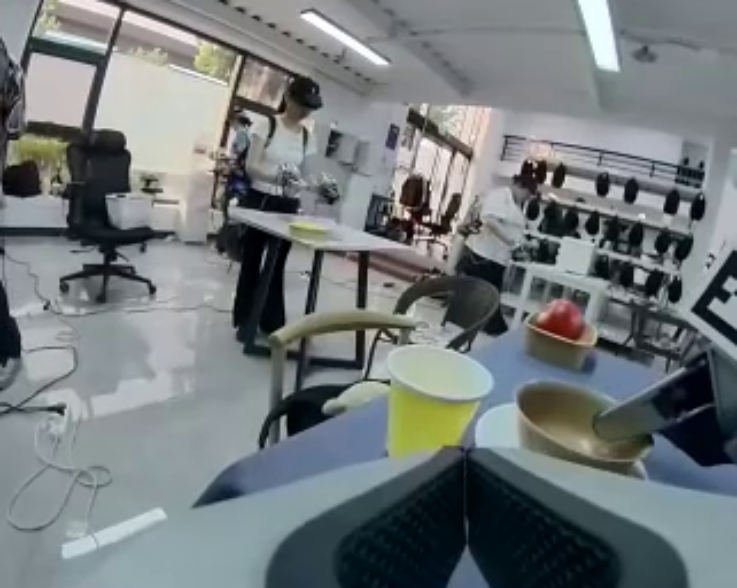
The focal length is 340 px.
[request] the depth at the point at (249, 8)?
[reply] 3.47 m
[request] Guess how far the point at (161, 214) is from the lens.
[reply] 3.95 m
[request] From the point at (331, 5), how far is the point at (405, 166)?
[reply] 2.49 m
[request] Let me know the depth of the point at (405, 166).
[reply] 5.05 m
